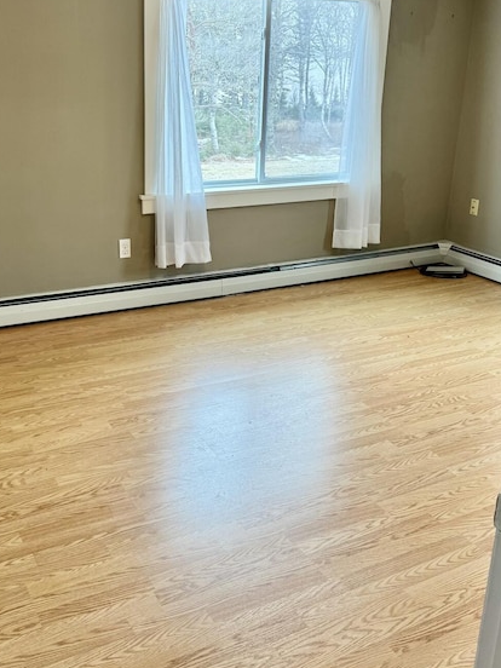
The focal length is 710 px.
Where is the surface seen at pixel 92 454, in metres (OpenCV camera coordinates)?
(-0.62, 0.47, 2.80)

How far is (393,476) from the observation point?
274cm

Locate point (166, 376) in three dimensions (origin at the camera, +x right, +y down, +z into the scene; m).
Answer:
(-0.41, 0.21, 3.45)

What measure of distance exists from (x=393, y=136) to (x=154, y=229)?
1852 mm

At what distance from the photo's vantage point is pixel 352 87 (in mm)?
4477

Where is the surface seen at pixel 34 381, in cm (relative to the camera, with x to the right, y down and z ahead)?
(-103, 23, 336)

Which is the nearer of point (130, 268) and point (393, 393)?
point (393, 393)

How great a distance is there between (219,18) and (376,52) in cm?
108

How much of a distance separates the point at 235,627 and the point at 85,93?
9.42ft

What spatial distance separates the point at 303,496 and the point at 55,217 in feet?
7.25

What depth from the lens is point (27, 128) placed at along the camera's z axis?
367 cm

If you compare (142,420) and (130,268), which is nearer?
(142,420)

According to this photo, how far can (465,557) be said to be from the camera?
2329mm

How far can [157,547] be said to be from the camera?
91.2 inches

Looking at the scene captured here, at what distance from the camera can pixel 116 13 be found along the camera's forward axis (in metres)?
3.69

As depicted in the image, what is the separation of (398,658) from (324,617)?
228 mm

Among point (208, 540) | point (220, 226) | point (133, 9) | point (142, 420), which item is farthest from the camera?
point (220, 226)

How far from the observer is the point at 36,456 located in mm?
2774

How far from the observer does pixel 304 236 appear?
4.77 m

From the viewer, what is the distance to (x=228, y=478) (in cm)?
269

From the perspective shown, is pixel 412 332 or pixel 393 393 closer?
pixel 393 393

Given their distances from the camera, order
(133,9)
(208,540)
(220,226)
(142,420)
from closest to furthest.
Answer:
(208,540) → (142,420) → (133,9) → (220,226)

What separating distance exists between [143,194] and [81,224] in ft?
1.31
